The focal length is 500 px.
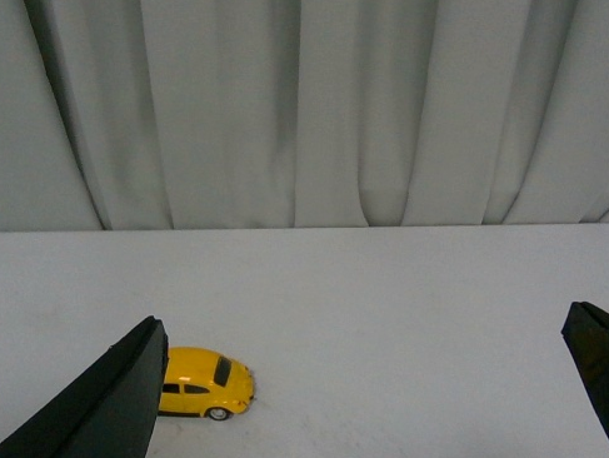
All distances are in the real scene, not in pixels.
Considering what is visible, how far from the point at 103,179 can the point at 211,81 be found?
0.18 meters

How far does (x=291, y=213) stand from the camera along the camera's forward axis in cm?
58.3

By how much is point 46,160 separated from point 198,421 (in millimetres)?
329

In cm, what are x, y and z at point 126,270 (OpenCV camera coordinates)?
(-19.0, 4.5, 53.4)

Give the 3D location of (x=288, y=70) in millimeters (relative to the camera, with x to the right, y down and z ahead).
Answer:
(-16, -152, 473)

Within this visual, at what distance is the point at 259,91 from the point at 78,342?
286 millimetres

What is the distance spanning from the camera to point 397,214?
1.932ft

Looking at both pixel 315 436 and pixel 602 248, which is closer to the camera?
pixel 315 436

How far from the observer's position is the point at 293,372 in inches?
16.60

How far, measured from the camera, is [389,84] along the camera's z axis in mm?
481

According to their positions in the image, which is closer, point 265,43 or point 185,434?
point 185,434

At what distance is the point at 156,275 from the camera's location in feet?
1.73

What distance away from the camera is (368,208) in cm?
58.0

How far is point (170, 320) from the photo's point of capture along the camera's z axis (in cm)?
47.4

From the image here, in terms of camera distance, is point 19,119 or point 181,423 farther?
point 19,119

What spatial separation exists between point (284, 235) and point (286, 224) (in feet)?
0.05

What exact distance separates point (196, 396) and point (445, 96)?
1.120 feet

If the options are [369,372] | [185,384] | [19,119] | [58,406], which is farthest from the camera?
[19,119]

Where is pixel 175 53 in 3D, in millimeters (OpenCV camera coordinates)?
(-117, -160, 445)

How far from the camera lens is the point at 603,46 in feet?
1.42

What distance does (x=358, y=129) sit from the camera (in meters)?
0.50

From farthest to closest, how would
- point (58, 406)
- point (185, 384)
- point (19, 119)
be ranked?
1. point (19, 119)
2. point (185, 384)
3. point (58, 406)

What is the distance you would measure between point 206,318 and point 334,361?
129 millimetres
